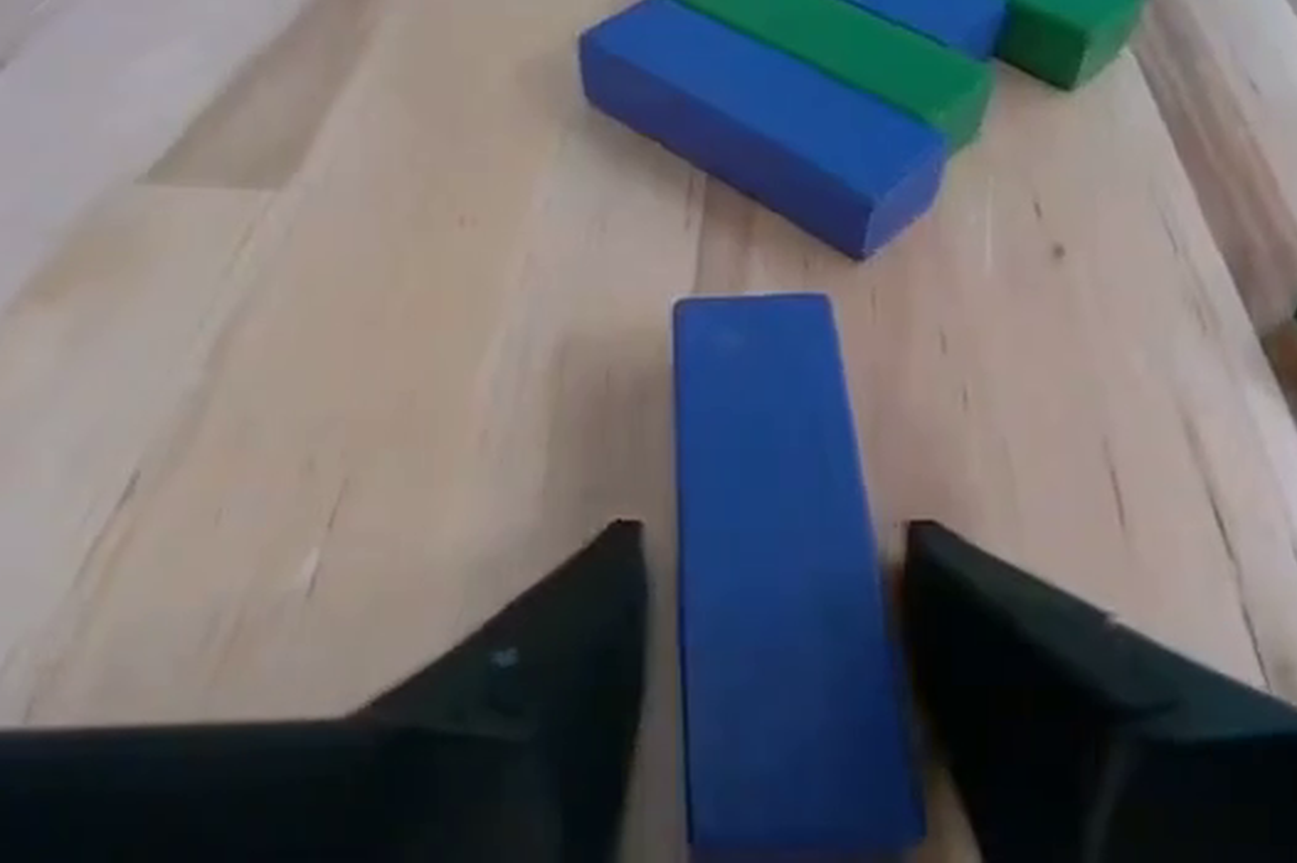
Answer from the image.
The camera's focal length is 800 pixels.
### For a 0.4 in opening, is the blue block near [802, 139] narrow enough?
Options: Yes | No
No

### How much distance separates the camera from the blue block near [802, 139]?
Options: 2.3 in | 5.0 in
5.0 in

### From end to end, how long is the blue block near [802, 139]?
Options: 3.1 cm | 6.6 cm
6.6 cm

